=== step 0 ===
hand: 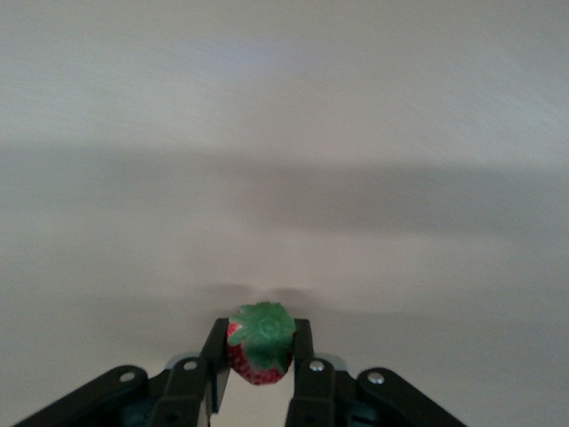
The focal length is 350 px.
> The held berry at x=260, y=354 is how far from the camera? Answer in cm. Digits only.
13.7
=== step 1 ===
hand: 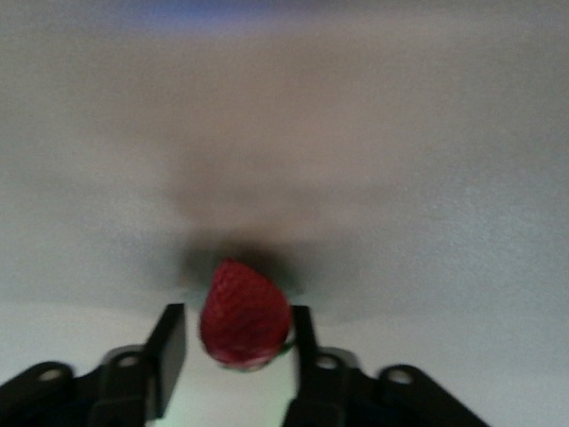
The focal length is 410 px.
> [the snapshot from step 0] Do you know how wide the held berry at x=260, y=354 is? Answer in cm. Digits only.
2.7
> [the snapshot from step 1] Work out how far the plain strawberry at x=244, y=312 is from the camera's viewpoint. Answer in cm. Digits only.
12.8
